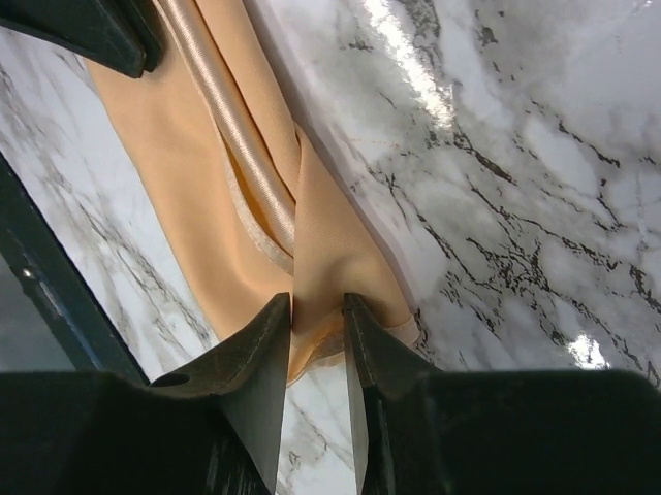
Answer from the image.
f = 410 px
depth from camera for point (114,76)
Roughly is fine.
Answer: approximately 17 cm
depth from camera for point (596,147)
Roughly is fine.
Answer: approximately 10 cm
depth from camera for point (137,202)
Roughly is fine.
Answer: approximately 22 cm
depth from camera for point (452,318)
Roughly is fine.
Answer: approximately 14 cm
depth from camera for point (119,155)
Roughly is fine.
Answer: approximately 21 cm
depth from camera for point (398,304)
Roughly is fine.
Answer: approximately 14 cm
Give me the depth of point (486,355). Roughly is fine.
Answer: approximately 13 cm
